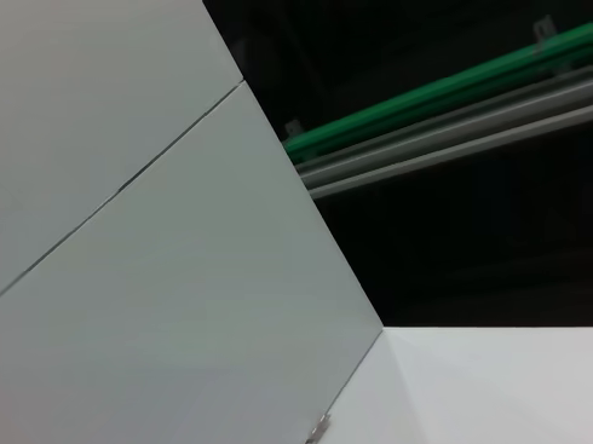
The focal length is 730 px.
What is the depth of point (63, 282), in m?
0.701
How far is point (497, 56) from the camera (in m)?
2.291
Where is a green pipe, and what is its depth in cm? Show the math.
Position in the image: (424, 102)
Opposite edges: (437, 81), (447, 109)
Apparent span = √((447 − 437)² + (109 − 81)²) = 30 px
Real span ≈ 9.1 cm
Depth = focal length × real span / apparent span = 730 × 9.1 / 30 = 221.4 cm
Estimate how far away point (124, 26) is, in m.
0.766
